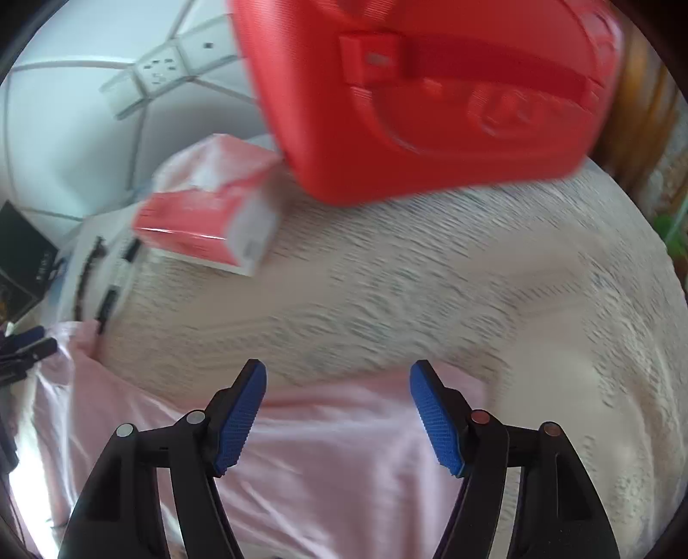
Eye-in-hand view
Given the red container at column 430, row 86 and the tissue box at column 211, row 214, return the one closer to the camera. the red container
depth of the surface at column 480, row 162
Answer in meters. 0.154 m
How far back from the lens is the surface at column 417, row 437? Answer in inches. 5.1 in
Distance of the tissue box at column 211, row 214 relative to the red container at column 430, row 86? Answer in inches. 5.8 in
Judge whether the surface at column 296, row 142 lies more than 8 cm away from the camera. yep
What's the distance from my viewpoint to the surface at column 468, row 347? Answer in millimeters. 146 mm
